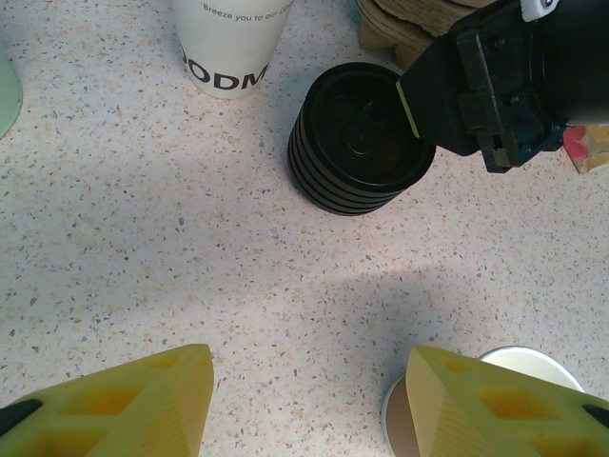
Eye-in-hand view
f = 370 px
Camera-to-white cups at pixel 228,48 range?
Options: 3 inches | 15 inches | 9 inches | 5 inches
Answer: 9 inches
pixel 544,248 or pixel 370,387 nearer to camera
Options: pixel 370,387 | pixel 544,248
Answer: pixel 370,387
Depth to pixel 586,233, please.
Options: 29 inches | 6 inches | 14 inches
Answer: 14 inches
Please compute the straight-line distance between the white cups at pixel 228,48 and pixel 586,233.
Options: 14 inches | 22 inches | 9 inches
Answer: 14 inches
